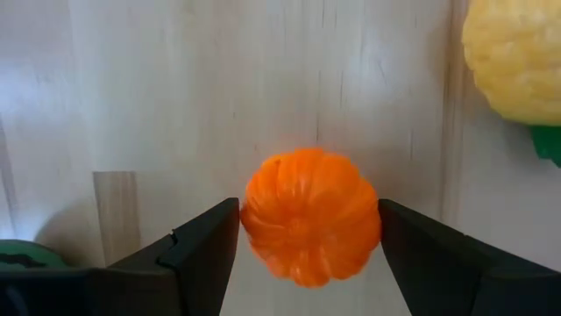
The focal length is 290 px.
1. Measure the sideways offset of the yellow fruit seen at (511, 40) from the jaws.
60 mm right.
